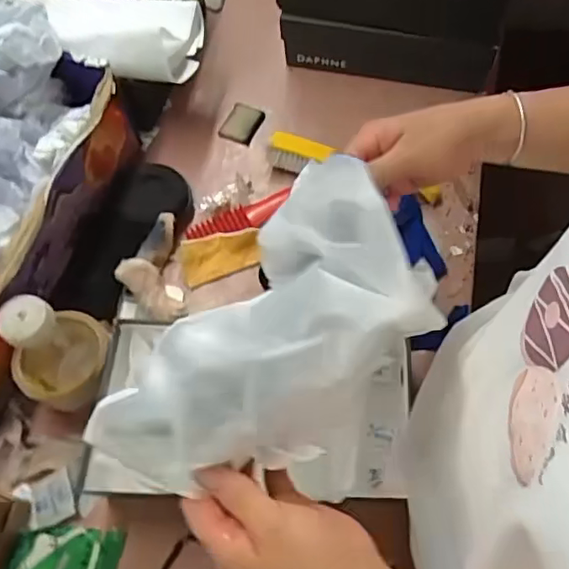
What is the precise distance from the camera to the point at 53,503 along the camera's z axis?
0.611 m

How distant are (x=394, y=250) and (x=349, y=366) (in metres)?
0.077

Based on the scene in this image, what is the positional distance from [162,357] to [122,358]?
9.22 inches

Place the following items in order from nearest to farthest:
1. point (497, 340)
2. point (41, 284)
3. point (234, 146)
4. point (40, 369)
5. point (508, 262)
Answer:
point (497, 340) < point (40, 369) < point (41, 284) < point (234, 146) < point (508, 262)

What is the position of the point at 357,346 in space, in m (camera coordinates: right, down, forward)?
(0.044, 0.036, 0.342)

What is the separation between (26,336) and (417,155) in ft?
1.127

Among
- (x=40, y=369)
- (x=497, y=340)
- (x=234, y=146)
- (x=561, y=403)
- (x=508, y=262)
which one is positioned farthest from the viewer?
(x=508, y=262)

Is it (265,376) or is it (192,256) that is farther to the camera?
(192,256)

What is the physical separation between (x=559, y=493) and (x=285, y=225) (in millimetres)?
231

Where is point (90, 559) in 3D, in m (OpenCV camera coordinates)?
(-0.178, 0.253, 0.596)

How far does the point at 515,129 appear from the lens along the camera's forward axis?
0.415 m

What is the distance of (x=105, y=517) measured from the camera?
0.607m

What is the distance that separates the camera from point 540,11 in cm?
109.8

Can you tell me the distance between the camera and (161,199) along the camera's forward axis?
0.720 m

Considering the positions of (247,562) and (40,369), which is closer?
(247,562)

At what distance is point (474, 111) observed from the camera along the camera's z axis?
416 mm

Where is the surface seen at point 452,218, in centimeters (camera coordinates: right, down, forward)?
(21.8, -8.6, 71.5)

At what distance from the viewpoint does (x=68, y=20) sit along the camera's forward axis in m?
0.688

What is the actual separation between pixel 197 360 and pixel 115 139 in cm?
41.8

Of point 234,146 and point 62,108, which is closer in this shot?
point 62,108

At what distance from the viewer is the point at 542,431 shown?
27.8 cm

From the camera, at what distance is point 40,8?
0.623 meters

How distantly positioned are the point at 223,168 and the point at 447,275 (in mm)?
322
